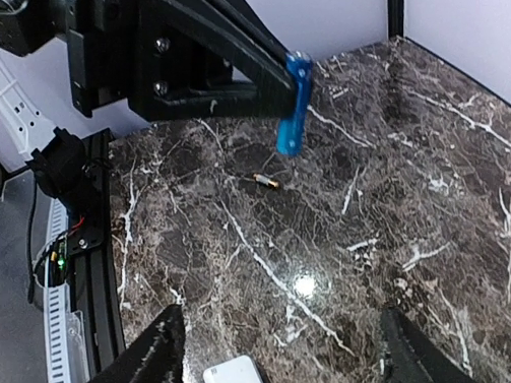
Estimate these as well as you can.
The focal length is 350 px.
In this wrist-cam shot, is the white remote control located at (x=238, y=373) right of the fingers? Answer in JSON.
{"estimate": false}
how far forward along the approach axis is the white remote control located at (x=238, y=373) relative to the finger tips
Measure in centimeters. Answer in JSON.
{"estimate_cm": 10.7}
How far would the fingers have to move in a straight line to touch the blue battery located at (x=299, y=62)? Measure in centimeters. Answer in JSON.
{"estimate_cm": 8.8}
